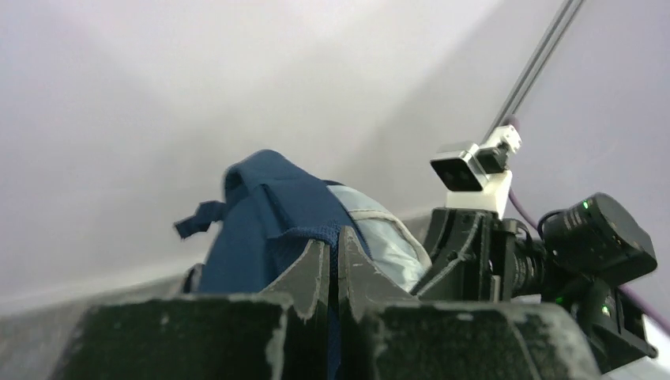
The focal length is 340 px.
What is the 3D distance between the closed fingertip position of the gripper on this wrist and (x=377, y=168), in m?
0.730

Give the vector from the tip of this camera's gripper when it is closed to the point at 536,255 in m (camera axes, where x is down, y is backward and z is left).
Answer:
(0.039, -0.155, -0.178)

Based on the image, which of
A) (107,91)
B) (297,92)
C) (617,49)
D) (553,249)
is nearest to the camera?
(553,249)

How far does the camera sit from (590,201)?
0.892 ft

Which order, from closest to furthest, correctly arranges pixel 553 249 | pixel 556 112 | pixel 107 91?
pixel 553 249, pixel 107 91, pixel 556 112

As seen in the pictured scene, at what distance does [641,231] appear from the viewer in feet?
0.918

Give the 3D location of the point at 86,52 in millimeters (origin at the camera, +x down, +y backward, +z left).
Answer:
(-181, -442, 332)

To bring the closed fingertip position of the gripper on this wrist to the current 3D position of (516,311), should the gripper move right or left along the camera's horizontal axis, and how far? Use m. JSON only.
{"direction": "right", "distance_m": 0.020}

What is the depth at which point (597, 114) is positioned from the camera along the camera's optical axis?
0.724 meters

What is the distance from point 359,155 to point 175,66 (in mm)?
431

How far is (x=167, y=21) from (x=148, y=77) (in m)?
0.087

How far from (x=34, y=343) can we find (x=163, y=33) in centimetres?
57.9

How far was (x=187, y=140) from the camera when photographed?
0.589 metres

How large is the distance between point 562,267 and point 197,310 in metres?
0.347

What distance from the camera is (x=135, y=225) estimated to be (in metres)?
0.661

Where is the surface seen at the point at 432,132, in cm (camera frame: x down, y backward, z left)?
(-14.9, -86.8, -23.4)

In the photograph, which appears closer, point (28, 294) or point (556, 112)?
point (28, 294)

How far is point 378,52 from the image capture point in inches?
25.14

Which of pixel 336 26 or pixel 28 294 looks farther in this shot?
pixel 28 294

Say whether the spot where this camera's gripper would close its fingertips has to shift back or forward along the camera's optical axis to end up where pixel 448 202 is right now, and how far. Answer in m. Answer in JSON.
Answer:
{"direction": "forward", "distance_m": 0.164}

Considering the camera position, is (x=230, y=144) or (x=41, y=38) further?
(x=230, y=144)

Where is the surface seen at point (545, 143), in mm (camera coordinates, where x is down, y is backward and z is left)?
(-117, -833, -504)

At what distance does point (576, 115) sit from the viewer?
0.762 m

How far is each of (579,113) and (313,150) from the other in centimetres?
59.9

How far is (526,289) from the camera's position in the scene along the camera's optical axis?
0.299 meters

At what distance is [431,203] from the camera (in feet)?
3.602

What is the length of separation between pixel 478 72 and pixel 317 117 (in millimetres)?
406
